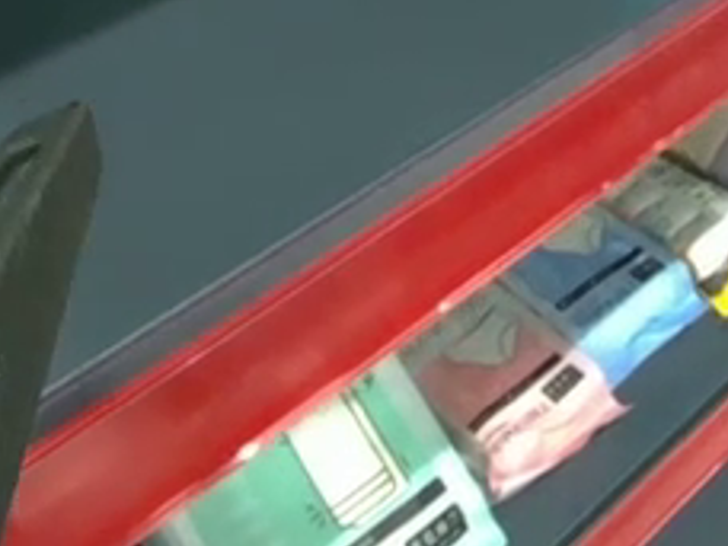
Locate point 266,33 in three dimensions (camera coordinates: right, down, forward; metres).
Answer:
(-0.036, -0.090, 0.389)

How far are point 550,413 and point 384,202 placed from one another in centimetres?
44.0

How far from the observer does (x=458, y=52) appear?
372 millimetres

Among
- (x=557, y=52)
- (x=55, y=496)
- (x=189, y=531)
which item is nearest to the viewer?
(x=55, y=496)

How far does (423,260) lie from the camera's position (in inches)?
13.32

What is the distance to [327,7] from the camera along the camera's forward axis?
398 millimetres

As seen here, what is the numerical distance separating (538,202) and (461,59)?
0.192ft

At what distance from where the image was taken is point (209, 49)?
385 mm

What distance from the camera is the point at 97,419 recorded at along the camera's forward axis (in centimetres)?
28.7

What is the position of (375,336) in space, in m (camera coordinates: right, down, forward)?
(0.004, 0.020, 0.336)

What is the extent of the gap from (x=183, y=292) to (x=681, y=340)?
0.579 metres

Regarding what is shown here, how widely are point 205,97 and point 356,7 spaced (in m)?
0.073

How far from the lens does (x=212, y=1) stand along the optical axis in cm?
40.7

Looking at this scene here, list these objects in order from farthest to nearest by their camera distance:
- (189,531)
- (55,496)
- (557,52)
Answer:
(189,531)
(557,52)
(55,496)

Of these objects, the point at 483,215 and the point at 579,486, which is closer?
the point at 483,215

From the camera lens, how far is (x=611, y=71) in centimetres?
37.0

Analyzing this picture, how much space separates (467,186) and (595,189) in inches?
2.56

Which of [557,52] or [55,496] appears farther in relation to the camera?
[557,52]

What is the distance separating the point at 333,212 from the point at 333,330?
0.119 feet

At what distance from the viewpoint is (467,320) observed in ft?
2.541

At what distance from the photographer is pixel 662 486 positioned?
757 millimetres

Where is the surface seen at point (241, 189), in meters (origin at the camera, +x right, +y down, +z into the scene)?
(-0.038, -0.027, 0.332)
